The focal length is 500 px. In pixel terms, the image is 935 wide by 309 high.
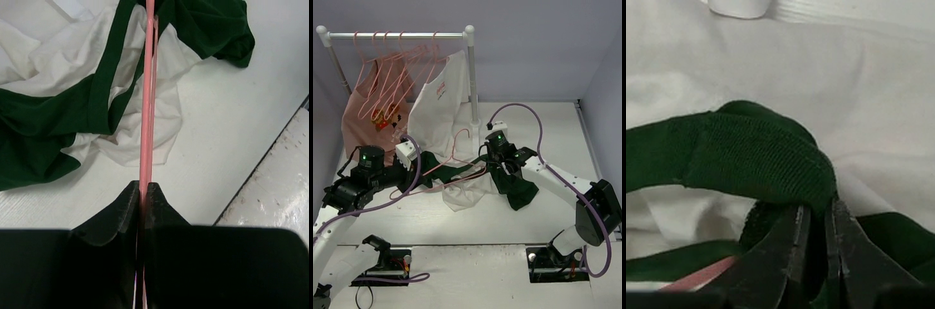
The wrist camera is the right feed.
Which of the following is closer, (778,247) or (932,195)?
(778,247)

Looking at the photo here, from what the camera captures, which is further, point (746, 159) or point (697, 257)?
point (697, 257)

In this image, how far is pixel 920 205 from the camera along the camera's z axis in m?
0.219

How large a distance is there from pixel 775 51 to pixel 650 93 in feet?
0.209

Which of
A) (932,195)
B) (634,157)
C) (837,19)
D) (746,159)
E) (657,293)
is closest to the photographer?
(657,293)

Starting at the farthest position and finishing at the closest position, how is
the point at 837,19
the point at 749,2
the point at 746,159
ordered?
the point at 837,19, the point at 749,2, the point at 746,159

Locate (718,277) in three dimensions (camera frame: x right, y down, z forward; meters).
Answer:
(-0.011, 0.022, 0.091)

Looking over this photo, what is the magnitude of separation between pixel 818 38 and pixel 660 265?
12.6cm

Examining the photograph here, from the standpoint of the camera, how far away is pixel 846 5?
0.853 feet

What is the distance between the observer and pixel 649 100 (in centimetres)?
20.1

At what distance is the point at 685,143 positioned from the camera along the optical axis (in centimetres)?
16.1

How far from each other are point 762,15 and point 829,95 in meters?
0.063

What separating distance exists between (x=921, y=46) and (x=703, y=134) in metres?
0.135

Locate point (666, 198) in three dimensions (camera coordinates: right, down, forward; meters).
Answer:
(-0.045, 0.018, 0.201)

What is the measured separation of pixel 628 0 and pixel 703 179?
0.110m

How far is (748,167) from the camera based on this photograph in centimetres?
15.0

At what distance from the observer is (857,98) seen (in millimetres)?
238

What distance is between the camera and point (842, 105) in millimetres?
237

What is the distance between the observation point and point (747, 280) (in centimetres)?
8.6

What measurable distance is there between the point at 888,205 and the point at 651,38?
129 mm

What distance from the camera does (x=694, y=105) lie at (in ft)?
0.660

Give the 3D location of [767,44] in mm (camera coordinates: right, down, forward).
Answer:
(-6, -52, 235)

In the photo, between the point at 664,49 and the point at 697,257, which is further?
the point at 664,49
